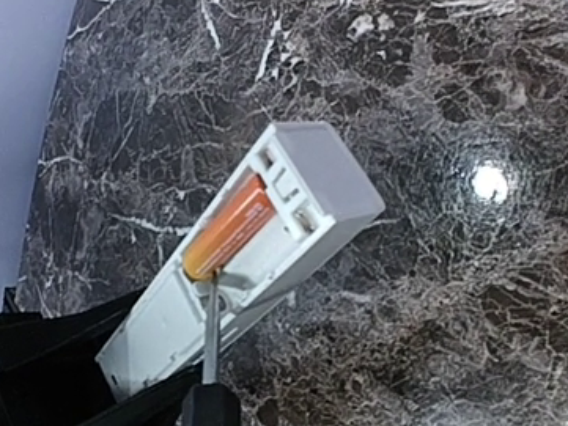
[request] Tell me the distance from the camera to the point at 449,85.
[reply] 21.4 cm.
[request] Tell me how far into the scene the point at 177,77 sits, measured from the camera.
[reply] 38.4 cm.
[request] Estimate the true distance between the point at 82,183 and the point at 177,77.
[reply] 17.6 cm.
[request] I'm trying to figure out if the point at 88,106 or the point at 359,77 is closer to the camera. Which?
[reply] The point at 359,77.
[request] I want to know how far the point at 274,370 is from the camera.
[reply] 26.8 cm.
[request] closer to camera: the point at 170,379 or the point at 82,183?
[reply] The point at 170,379.
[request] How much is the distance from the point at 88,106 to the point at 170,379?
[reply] 40.5 cm.
